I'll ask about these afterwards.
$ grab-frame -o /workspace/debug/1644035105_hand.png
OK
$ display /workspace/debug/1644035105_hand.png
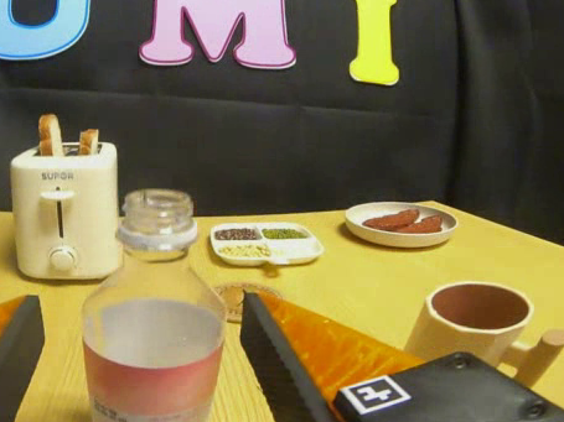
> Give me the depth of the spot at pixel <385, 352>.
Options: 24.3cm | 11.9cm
11.9cm
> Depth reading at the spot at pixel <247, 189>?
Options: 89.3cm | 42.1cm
89.3cm
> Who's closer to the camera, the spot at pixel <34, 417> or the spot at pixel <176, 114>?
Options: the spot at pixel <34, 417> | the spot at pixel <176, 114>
the spot at pixel <34, 417>
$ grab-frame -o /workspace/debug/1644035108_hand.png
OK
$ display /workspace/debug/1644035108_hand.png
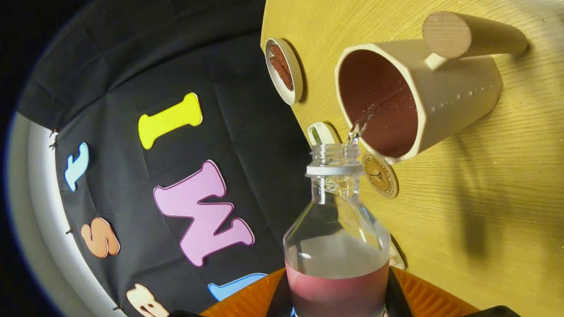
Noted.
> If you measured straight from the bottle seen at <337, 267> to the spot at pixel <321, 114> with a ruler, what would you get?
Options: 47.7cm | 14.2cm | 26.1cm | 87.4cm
47.7cm
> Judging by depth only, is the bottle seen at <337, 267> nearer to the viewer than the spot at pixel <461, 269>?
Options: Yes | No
Yes
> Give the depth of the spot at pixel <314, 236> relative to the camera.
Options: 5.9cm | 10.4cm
10.4cm
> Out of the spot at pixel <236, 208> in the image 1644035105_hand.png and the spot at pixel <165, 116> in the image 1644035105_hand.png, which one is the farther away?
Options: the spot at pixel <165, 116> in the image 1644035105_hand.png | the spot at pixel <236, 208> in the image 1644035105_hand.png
the spot at pixel <236, 208> in the image 1644035105_hand.png
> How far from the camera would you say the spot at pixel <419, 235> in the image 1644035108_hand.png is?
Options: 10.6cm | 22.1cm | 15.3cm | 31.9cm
31.9cm
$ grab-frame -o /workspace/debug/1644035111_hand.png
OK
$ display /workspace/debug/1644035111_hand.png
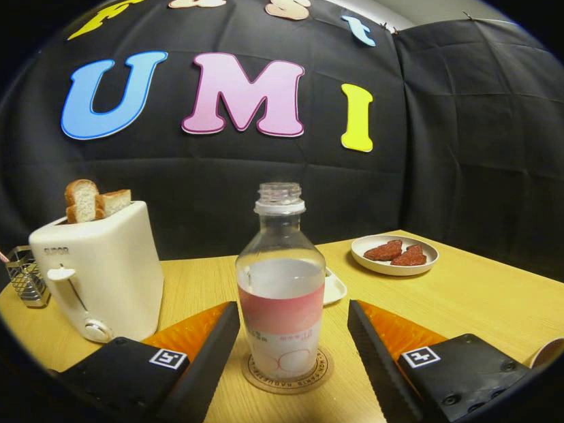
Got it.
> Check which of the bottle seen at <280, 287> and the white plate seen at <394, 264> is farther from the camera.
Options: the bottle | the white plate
the white plate
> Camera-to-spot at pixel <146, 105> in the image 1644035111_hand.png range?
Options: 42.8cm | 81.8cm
42.8cm
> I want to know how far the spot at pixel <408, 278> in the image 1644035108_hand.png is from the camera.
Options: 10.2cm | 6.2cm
10.2cm
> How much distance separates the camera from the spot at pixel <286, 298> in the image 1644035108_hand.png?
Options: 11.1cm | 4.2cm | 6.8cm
11.1cm
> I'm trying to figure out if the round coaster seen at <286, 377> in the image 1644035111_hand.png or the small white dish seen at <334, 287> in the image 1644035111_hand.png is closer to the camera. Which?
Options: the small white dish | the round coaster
the round coaster
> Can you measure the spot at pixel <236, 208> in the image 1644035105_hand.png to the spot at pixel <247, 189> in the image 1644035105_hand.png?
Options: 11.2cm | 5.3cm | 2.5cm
5.3cm
